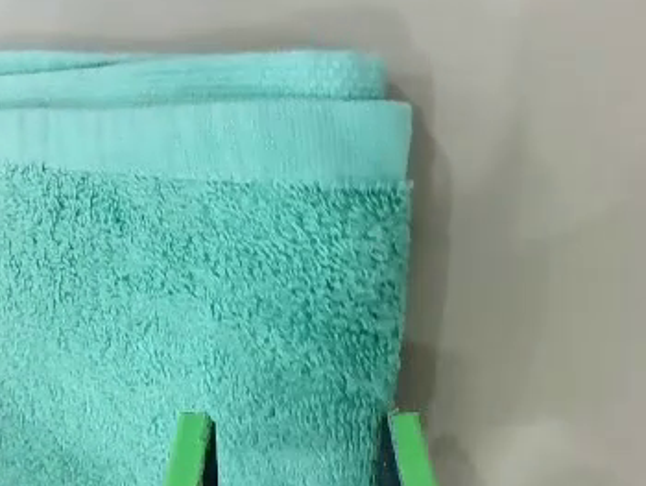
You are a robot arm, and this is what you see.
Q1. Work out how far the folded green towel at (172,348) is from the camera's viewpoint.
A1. 16.3 cm.

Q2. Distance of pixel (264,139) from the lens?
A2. 15.6 cm.

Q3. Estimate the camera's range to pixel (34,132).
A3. 18.7 cm.

